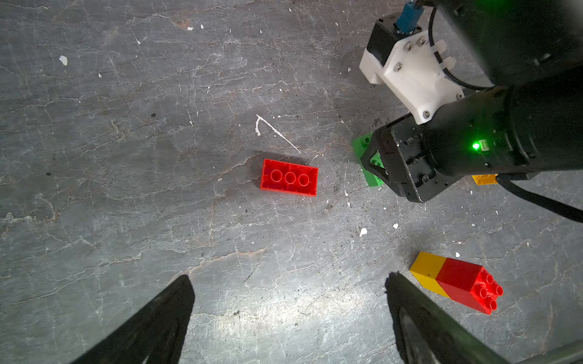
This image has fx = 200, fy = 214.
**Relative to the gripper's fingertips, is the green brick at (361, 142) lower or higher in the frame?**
Higher

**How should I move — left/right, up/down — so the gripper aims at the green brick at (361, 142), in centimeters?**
Right: 9.3 cm; up: 0.2 cm

